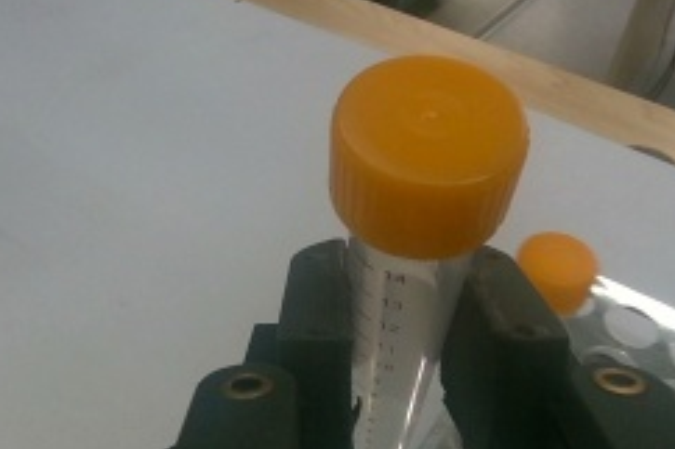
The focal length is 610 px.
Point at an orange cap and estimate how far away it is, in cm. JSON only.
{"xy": [556, 260], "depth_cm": 15.4}
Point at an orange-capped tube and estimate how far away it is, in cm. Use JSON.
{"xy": [430, 121], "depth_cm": 5.6}
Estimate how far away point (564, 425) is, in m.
0.073
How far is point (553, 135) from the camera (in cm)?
40.6
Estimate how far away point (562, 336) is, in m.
0.076
